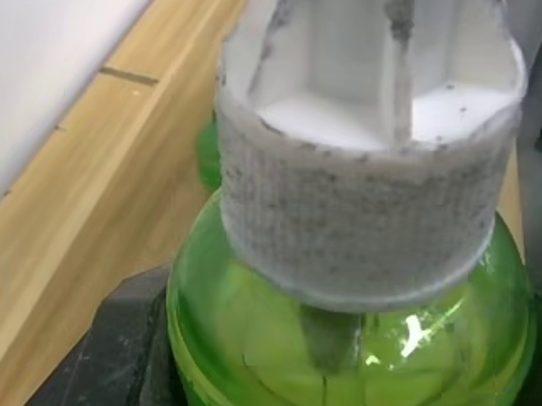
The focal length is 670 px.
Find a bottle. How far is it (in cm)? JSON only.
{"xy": [348, 398], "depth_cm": 6.3}
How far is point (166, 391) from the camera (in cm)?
7.2
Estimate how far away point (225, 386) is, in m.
0.067
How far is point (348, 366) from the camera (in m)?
0.063
